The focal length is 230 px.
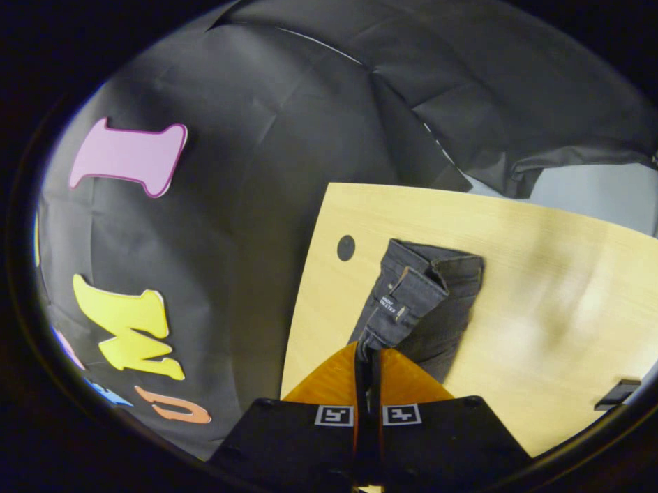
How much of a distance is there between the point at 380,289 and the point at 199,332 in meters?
0.49

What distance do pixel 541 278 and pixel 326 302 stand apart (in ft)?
1.36

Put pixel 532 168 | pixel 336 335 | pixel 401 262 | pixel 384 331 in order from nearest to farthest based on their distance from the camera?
pixel 384 331, pixel 401 262, pixel 336 335, pixel 532 168

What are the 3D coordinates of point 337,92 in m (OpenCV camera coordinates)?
(0.000, -0.481, 0.479)

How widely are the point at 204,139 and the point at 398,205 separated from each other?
45.3cm

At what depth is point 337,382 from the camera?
0.09m

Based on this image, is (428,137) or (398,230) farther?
(428,137)

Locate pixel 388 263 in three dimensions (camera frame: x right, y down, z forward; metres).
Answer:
(0.093, 0.030, 0.342)

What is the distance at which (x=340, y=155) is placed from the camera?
0.57 meters

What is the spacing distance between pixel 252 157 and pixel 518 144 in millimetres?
1001

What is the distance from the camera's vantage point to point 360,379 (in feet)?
0.31

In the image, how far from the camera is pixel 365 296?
389 mm

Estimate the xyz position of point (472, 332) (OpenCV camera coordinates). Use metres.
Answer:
(0.175, 0.124, 0.219)

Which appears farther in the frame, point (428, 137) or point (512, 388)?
point (428, 137)

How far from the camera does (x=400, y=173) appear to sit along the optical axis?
2.239 ft

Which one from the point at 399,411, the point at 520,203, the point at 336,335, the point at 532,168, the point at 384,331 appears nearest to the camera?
the point at 399,411

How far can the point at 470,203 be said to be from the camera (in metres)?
0.25

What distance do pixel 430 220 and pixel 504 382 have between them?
0.939 feet

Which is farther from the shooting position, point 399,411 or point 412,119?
point 412,119

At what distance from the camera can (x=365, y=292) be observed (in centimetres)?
38.9

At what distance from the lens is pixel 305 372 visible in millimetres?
527

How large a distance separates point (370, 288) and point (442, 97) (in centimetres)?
73.5

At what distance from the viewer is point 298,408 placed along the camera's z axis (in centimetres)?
6.4
